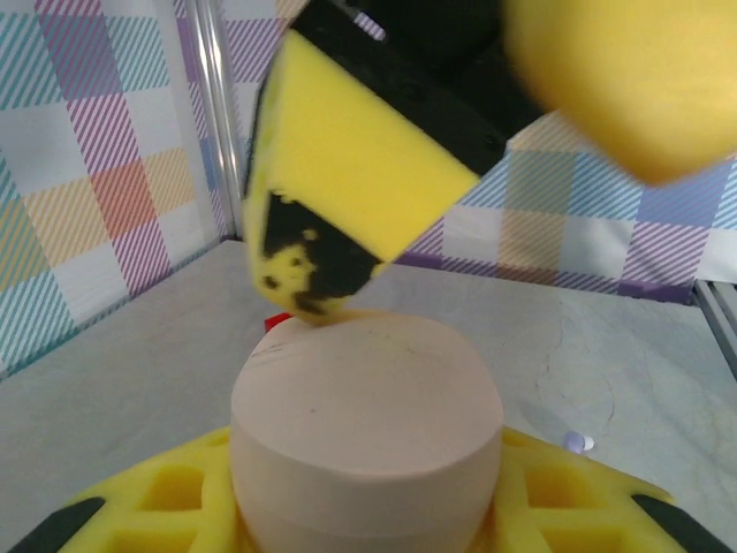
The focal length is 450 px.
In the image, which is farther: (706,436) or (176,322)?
(176,322)

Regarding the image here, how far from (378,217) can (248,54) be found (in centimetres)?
72.6

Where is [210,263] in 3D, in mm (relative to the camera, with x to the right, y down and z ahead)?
(-239, -23, 711)

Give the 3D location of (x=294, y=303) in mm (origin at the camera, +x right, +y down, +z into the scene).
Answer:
(-12, 5, 81)

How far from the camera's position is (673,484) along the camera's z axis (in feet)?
1.12

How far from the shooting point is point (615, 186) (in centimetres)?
60.4

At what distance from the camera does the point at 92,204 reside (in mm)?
575

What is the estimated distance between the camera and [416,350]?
0.07m

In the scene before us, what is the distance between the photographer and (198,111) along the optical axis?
736mm

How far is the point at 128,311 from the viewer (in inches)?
23.21

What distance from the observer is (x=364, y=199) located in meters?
0.09

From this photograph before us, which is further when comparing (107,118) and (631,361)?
(107,118)

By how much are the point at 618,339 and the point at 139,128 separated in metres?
0.67

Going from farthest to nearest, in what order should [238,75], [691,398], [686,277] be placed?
[238,75] → [686,277] → [691,398]

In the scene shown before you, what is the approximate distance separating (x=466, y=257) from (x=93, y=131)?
55.3 cm

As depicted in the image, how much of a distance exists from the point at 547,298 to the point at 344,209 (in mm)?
555

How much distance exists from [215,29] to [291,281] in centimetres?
75.1

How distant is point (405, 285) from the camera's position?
0.63 metres

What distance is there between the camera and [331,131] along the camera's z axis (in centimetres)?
8.9

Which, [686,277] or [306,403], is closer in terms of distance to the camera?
[306,403]

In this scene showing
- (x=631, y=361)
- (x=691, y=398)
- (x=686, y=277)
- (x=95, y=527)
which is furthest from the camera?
(x=686, y=277)

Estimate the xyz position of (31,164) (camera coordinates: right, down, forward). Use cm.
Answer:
(-36.8, -12.7, 49.9)
